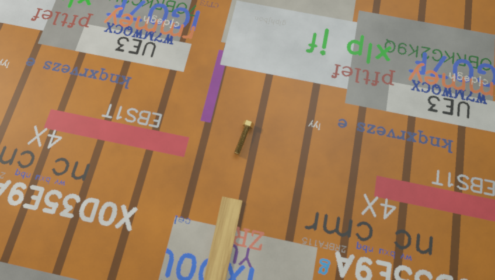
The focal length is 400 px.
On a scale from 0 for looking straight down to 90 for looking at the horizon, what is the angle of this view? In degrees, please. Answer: 17°
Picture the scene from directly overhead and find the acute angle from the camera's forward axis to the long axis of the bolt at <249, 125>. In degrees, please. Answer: 20°
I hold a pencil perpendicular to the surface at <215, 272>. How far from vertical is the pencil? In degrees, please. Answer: 0°
